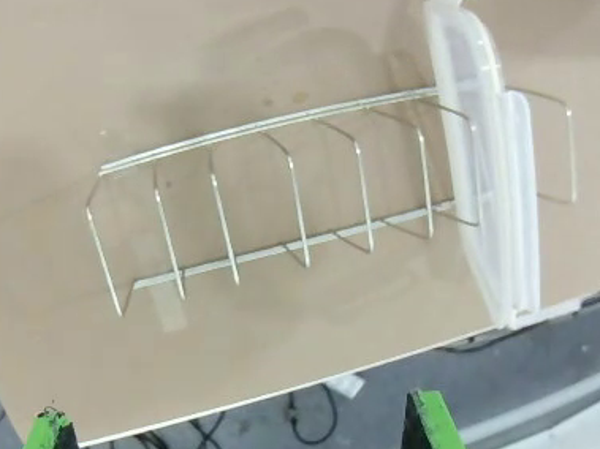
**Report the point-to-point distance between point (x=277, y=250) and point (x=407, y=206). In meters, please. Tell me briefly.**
Just about 0.104 meters.

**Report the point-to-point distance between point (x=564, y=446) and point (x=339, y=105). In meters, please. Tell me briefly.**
Just about 1.567 meters.

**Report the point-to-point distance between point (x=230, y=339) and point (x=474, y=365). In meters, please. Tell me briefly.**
Just about 1.309 meters.

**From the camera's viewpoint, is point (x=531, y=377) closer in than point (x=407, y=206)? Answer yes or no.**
No.

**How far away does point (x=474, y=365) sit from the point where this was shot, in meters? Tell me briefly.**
Looks like 1.573 meters.

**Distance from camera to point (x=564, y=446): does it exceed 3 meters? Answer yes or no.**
No.

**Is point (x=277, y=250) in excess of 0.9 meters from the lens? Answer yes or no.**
No.

